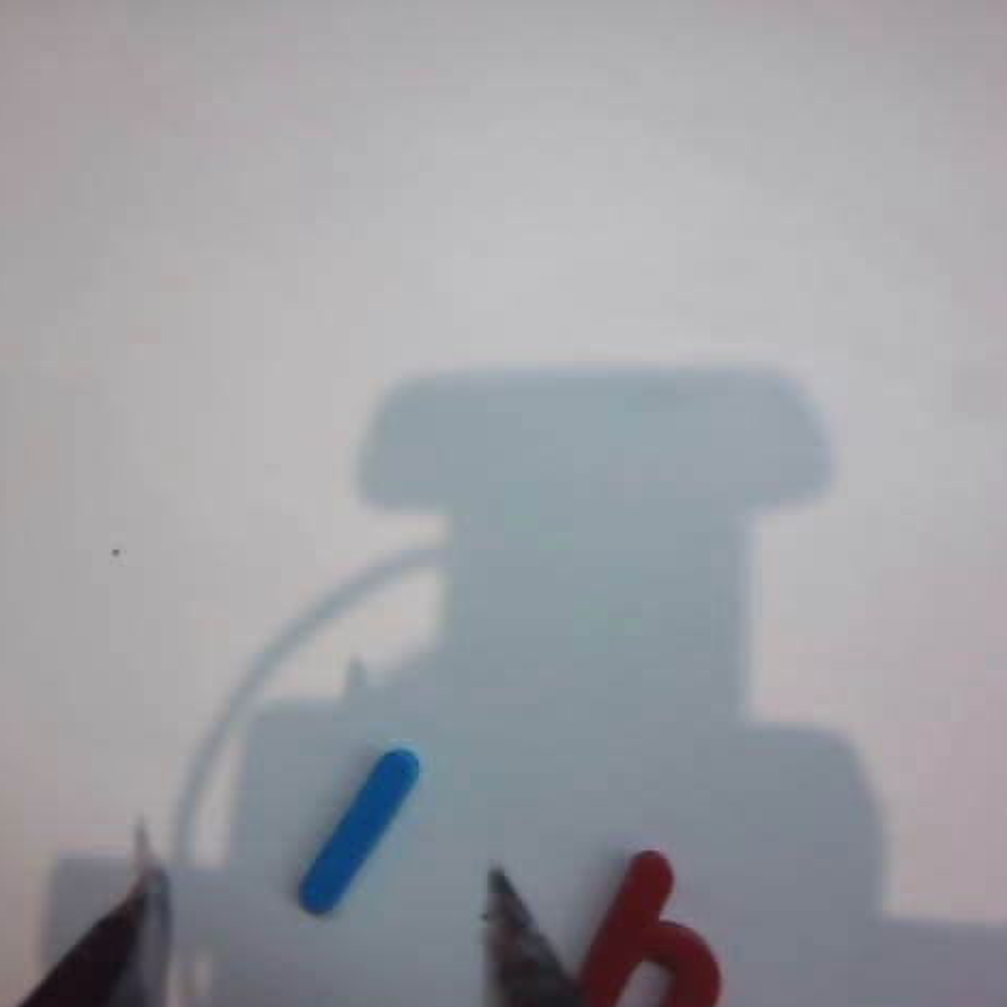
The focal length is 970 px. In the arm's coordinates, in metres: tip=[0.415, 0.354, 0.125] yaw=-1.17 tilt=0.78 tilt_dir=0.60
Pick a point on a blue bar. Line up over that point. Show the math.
Blue bar: at (357, 832)
Spot straight below the gripper: (456, 815)
Gap right in the picture ≈ -0.017 m
Gap up in the picture ≈ -0.004 m
Picture right, in the arm's axes = (cos(yaw), sin(yaw)) = (cos(-1.17), sin(-1.17)) = (0.390, -0.921)
Picture up, in the arm's axes = (-sin(yaw), cos(yaw)) = (0.921, 0.390)
Move = gap right × picture right + gap up × picture up = -0.017 × (0.390, -0.921) + (-0.004) × (0.921, 0.390) = (-0.010, 0.014) m
New position = tip + move = (0.415, 0.354) + (-0.010, 0.014) = (0.405, 0.368) m
Length of the move = √((-0.010)² + 0.014²) = 0.017 m
Lined up already (within 0.02 m)? 0.017 < 0.02, so yes
